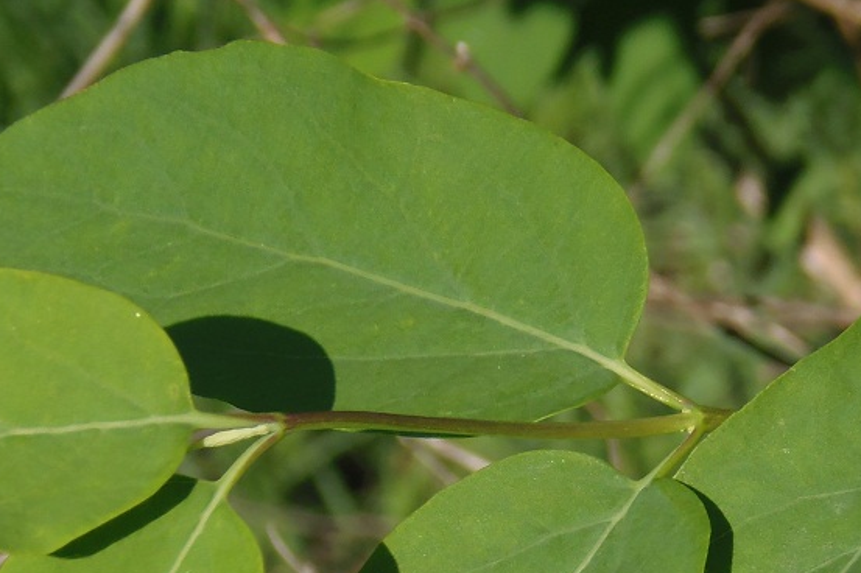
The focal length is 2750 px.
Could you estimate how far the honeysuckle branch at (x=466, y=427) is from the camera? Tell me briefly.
The honeysuckle branch at (x=466, y=427) has a depth from the camera of 16.2 cm.
